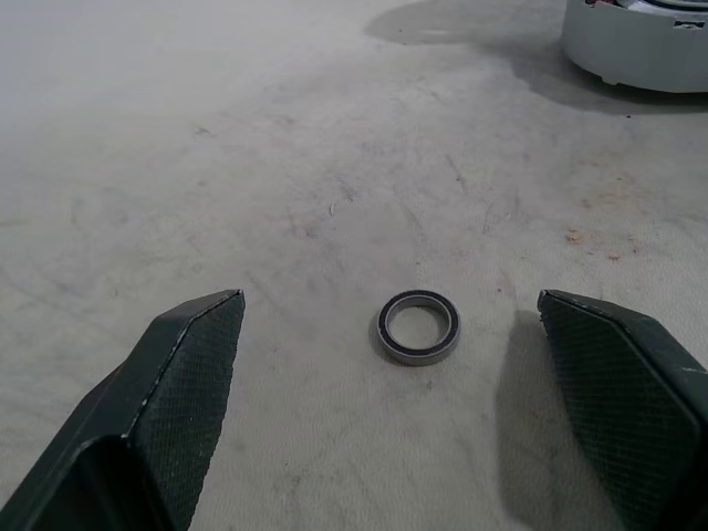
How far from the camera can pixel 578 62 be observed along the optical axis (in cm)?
17.5

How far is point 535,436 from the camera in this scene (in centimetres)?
8.7

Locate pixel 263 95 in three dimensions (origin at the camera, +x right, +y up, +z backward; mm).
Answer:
(-41, 81, -206)

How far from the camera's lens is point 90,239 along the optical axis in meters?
0.149

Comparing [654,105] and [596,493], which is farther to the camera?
[654,105]

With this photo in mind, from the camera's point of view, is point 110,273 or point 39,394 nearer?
point 39,394

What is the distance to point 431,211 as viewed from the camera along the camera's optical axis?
13.7cm

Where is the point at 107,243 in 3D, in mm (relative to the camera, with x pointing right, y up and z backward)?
(-82, 7, -146)

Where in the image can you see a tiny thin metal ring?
[417, 325]

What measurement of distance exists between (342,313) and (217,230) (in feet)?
0.185

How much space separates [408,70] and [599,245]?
12.7 centimetres

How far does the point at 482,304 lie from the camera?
11.1 centimetres

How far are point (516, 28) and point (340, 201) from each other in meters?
0.151

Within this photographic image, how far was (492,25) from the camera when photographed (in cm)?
22.4

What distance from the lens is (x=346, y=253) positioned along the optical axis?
12.9 centimetres

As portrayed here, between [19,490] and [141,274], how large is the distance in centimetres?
8.9

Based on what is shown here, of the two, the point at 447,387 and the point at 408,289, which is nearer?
the point at 447,387

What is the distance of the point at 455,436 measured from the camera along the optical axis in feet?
0.294
